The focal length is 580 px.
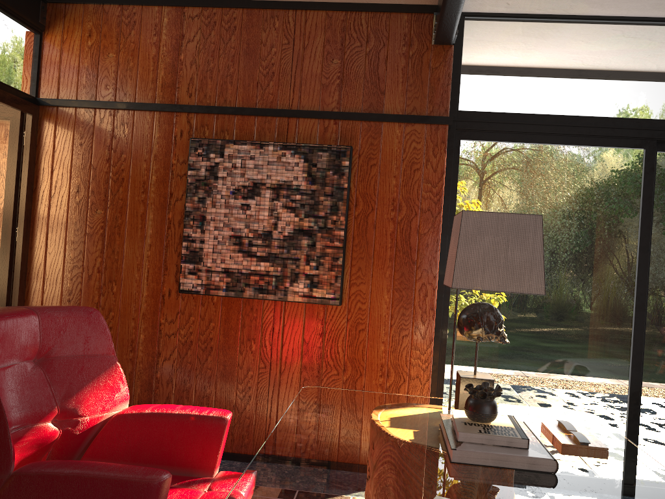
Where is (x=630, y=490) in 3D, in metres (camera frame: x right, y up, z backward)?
(0.76, -0.61, -1.46)

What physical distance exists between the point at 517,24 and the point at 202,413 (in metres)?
2.65

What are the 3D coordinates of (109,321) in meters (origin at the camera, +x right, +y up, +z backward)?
(-1.28, -0.41, -3.30)

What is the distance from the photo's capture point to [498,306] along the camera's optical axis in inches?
125

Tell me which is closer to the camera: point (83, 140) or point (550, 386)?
point (550, 386)

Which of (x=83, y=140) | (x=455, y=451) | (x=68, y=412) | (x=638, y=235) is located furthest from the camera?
(x=83, y=140)

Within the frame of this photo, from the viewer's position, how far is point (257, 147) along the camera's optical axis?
3.17 m

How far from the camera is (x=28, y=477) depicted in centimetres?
129

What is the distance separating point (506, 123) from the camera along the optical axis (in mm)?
3161

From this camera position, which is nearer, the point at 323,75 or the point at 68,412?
the point at 68,412

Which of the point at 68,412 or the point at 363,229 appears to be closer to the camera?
the point at 68,412

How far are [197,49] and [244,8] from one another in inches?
13.8

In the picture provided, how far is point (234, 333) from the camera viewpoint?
127 inches

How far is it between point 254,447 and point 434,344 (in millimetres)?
1153

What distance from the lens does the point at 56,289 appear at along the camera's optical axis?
334 cm

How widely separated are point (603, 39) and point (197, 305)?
8.77ft

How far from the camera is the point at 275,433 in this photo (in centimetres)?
172

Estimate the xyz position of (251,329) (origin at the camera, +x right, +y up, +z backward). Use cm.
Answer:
(-45, -44, -322)

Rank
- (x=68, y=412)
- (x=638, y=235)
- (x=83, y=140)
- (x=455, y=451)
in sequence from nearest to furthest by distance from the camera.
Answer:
(x=455, y=451) < (x=68, y=412) < (x=638, y=235) < (x=83, y=140)

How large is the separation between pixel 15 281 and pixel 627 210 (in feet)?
11.3

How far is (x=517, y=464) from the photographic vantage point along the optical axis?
155 cm

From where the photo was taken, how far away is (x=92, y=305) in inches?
131

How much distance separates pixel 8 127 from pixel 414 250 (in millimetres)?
2431
